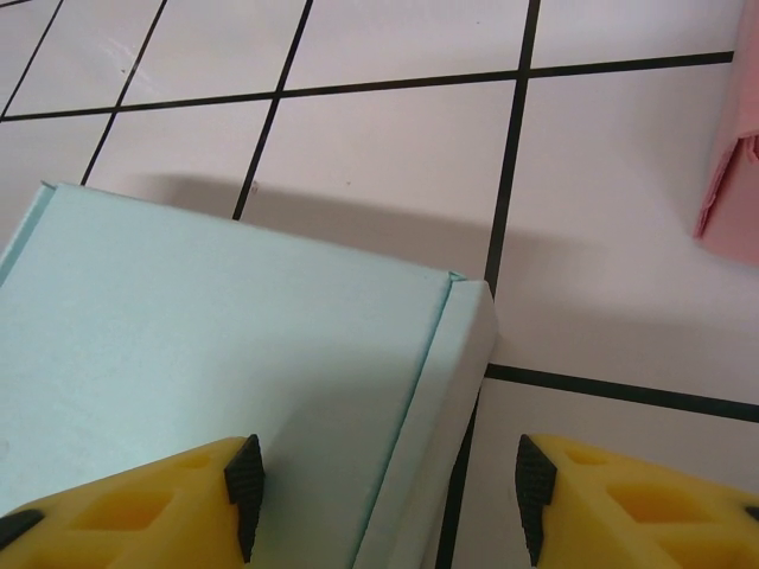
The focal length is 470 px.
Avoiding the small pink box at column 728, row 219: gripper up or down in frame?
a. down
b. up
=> a. down
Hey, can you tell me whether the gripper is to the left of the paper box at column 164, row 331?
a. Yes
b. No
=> b. No
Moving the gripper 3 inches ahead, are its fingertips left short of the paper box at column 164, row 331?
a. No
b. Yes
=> a. No
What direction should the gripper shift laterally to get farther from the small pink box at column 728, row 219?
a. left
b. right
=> a. left
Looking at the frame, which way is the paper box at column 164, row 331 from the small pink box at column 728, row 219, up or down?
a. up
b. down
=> b. down
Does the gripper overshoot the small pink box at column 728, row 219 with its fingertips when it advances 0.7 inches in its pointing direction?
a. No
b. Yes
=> a. No
